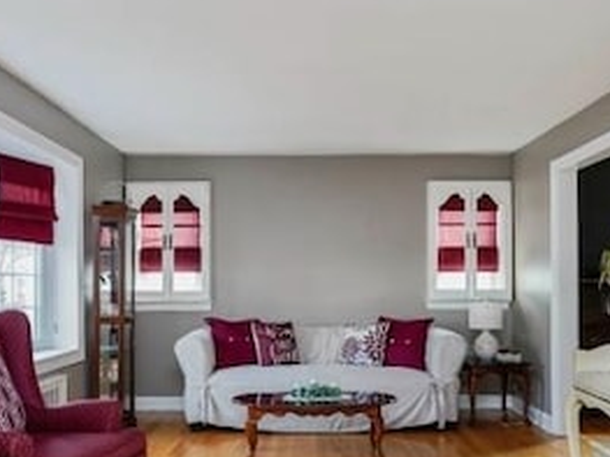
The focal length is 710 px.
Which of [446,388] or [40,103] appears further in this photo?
[446,388]

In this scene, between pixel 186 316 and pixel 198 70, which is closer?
pixel 198 70

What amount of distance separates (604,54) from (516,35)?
630 millimetres

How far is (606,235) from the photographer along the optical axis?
6.68m

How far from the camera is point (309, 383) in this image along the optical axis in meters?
5.51

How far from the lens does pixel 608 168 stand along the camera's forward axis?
6786 mm

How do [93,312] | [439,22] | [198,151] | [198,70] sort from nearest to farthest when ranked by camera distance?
1. [439,22]
2. [198,70]
3. [93,312]
4. [198,151]

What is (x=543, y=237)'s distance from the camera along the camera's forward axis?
5.82 meters

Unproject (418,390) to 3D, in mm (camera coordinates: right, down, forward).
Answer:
(921, 1322, 5696)

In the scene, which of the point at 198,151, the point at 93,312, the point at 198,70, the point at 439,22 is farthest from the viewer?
the point at 198,151

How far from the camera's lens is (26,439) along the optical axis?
2574 millimetres

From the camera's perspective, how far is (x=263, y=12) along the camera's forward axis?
3.28 m

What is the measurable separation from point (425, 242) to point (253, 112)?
242cm

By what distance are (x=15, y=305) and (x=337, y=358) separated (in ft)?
8.95

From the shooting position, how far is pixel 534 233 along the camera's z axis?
6081 millimetres

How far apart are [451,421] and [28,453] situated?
4020 millimetres

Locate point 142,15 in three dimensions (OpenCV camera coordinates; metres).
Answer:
(-0.73, -0.96, 3.30)

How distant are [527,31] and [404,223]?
3.37m

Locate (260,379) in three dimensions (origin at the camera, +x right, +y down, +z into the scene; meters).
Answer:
(-0.36, 1.24, 5.75)

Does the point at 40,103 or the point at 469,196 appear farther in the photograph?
the point at 469,196

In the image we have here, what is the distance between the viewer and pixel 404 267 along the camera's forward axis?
266 inches

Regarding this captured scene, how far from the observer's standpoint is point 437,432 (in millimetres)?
5671

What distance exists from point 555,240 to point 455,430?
5.65 feet
